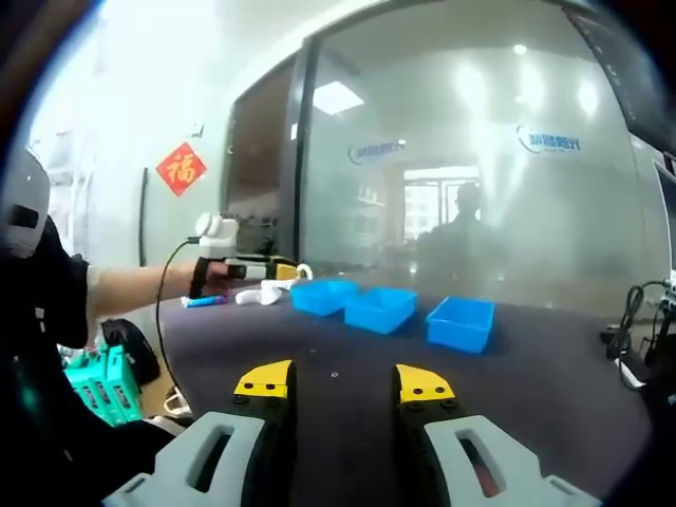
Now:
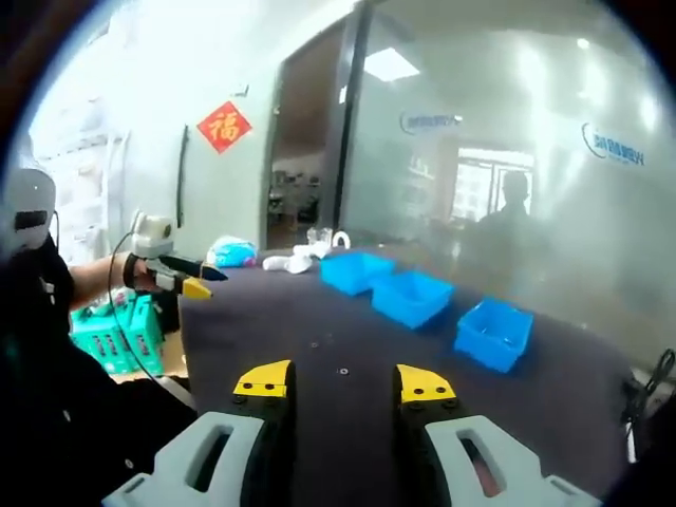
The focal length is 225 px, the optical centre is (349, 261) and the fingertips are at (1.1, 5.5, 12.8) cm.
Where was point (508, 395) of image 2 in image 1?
[486, 377]
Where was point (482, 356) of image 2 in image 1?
[454, 343]
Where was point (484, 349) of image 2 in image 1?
[455, 336]
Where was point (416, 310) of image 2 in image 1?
[387, 317]
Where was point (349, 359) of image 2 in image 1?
[337, 365]
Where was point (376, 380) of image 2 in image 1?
[369, 382]
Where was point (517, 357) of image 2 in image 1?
[487, 337]
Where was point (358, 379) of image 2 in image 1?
[351, 382]
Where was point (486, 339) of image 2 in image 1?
[455, 326]
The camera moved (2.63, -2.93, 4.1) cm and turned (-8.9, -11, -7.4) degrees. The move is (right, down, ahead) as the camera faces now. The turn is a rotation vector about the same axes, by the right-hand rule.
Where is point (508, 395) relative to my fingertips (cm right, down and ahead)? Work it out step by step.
Match in image 1: (486, 377)
Lens distortion: too large to triangulate
Depth by eye ~ 20.8 cm
Right of the camera ~ 21.8 cm
Down from the camera ~ 18.4 cm
Offset = (right, down, depth) - fingertips = (21.8, 18.4, 20.8) - (1.1, 5.5, 12.8) = (20.7, 12.9, 8.0) cm
Would the fingertips close on that exact spot? no
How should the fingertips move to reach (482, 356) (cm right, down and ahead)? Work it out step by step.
Match in image 1: (454, 343)
Lens distortion: too large to triangulate
Depth by eye ~ 28.2 cm
Right of the camera ~ 20.5 cm
Down from the camera ~ 14.8 cm
Offset = (right, down, depth) - fingertips = (20.5, 14.8, 28.2) - (1.1, 5.5, 12.8) = (19.4, 9.3, 15.4) cm
Would the fingertips close on that exact spot? no
